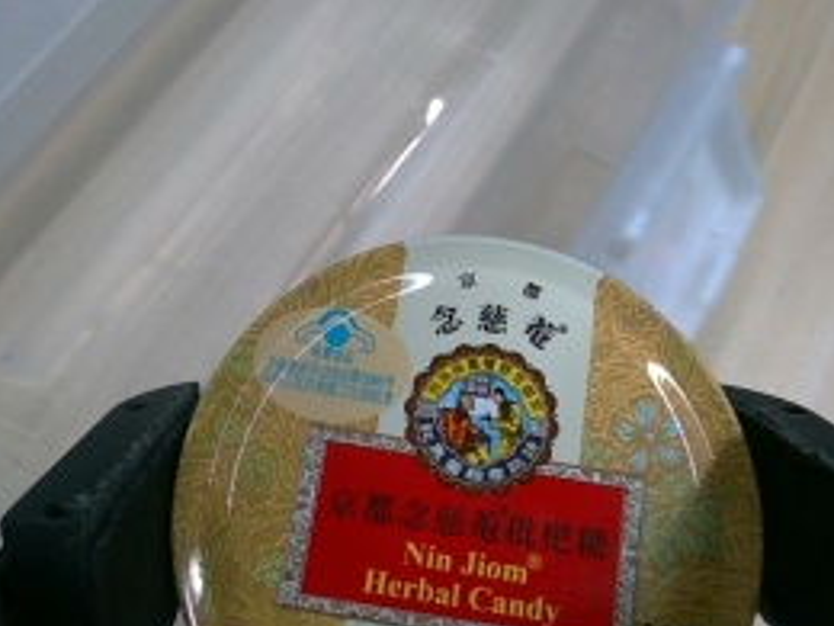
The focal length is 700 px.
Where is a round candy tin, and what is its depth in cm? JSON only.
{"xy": [469, 502], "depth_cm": 7.8}
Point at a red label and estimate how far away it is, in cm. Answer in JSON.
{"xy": [498, 560], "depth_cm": 7.7}
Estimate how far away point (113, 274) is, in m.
0.257
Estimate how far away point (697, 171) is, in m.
0.196
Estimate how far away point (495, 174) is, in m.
0.272
